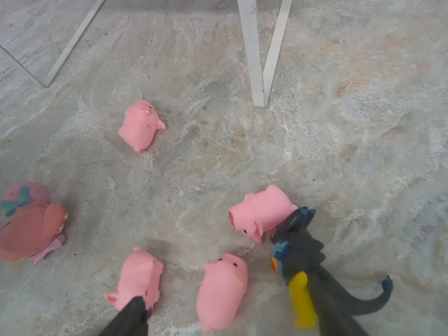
- tool tip to the snout-forward pig located at 262,211 along axis: 8.8 cm
- the snout-forward pig located at 262,211 offset from gripper (L/R): 1.8 cm to the right
